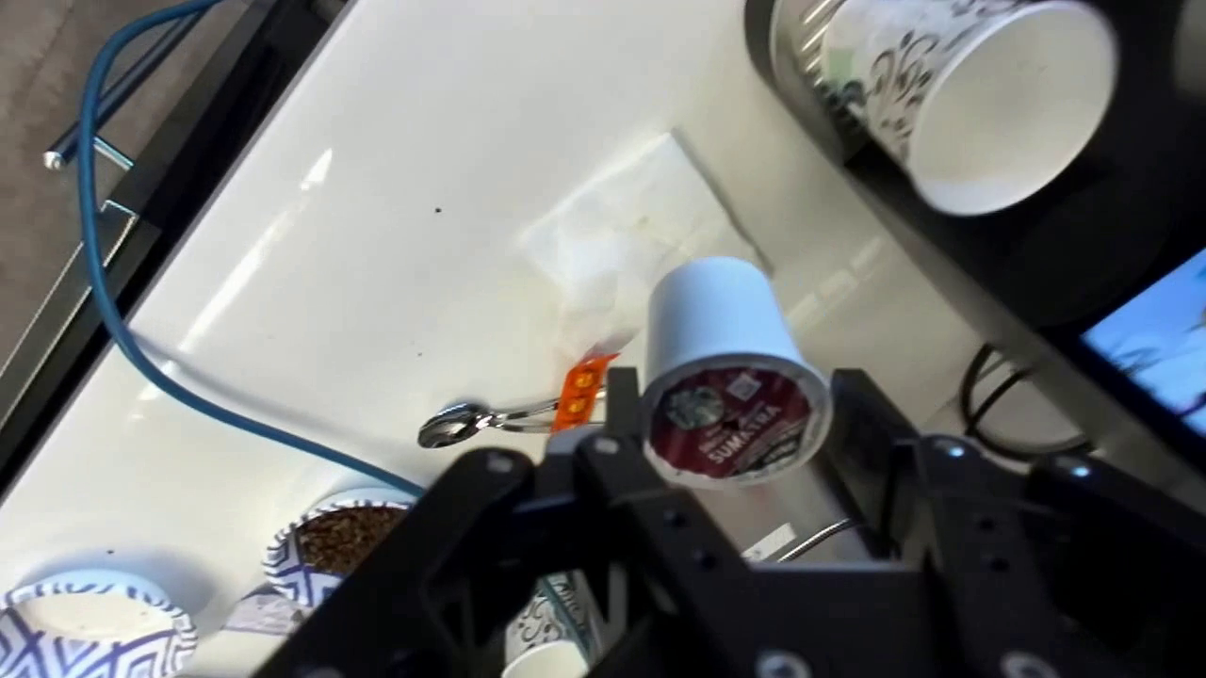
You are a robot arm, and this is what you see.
In this image, the depth of the coffee pod located at column 735, row 401 is roughly 6 inches.
